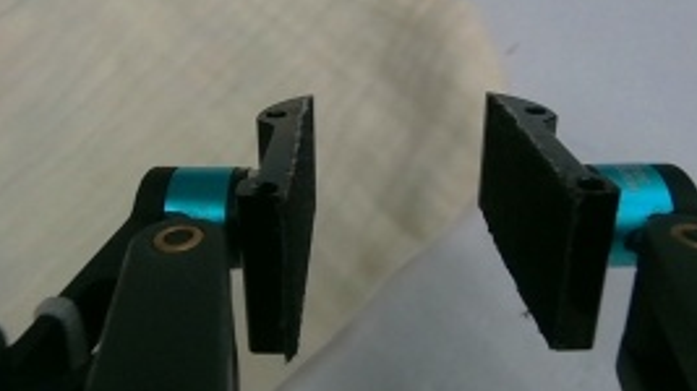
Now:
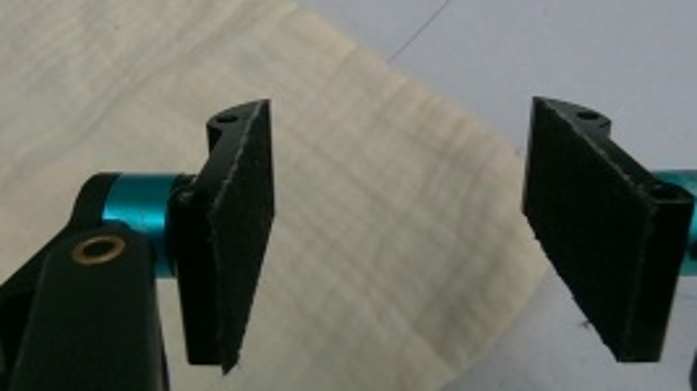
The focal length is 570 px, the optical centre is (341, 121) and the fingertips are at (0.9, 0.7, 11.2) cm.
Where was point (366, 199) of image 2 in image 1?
[329, 74]
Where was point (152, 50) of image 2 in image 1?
out of view
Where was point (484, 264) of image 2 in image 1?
[443, 136]
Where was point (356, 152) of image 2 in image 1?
[318, 25]
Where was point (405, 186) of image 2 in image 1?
[368, 59]
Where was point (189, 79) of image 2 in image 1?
out of view
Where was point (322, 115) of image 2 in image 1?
out of view
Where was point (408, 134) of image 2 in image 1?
[370, 5]
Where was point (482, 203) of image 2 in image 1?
[444, 72]
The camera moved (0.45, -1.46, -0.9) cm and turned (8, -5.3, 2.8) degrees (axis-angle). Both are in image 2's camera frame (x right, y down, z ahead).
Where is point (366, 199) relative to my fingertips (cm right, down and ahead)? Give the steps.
Same point in image 1: (329, 74)
Lens distortion: small
With the camera's turn undone = (329, 74) rotated by (-8, 5.3, -2.8) degrees = (382, 153)
Shift in y = 153 − 199 = -46 px
Pixels from centre = 153 − 121 = 32 px
Depth = (focal length × move down − pixels from centre × move ahead) / shift = (570 × (-1.46) − 32 × (-0.9)) / (-46) = (-832.2 − (-28.8)) / (-46) = -803.4 / (-46) = 17.5 cm
Right of the camera = (x − centre x) × depth / focal length = (366 − 341) × 17.5 / 570 = 0.8 cm
Down from the camera = (y − centre y) × depth / focal length = (199 − 121) × 17.5 / 570 = 2.4 cm
From the fingertips = (right, down, depth) − fingertips = (0.8, 2.4, 17.5) − (0.9, 0.7, 11.2) = (-0.1, 1.7, 6.3) cm
Would the fingertips close on that exact spot? no
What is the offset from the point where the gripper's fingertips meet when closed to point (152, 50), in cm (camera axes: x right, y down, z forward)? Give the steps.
Same point in image 1: out of view, so can't triangulate
Depth by eye ≈ 22.1 cm
Right of the camera = (x − centre x) × depth / focal length = (152 − 341) × 22.1 / 570 = -7.3 cm
Down from the camera = (y − centre y) × depth / focal length = (50 − 121) × 22.1 / 570 = -2.8 cm
From the fingertips = (right, down, depth) − fingertips = (-7.3, -2.8, 22.1) − (0.9, 0.7, 11.2) = (-8.2, -3.5, 10.9) cm
Would the fingertips close on that exact spot? no
